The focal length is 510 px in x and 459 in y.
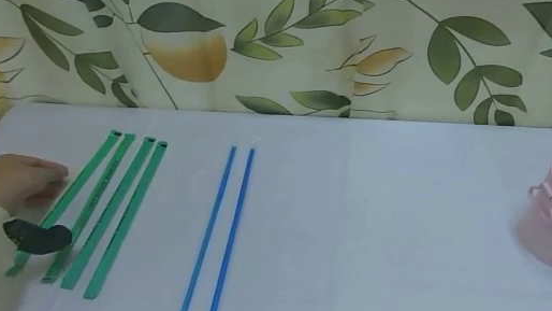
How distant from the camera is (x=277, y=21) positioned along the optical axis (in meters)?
0.59

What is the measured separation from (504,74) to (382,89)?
0.489 ft

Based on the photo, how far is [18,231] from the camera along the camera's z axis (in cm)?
49.6

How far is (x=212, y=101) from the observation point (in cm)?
71.0

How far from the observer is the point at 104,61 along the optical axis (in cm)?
66.6

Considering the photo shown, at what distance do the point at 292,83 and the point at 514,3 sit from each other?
0.922ft

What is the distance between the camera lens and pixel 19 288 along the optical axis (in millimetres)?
537

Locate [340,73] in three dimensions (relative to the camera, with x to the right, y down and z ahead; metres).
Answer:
(0.083, -0.116, 0.646)

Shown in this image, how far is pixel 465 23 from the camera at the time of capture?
56.1cm

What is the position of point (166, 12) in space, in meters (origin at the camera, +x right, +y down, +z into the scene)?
(-0.126, -0.184, 0.597)

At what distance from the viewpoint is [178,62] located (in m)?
0.66

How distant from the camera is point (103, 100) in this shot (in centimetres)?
73.6

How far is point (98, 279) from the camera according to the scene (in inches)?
21.38

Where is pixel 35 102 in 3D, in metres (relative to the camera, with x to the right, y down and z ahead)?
(-0.348, -0.087, 0.768)
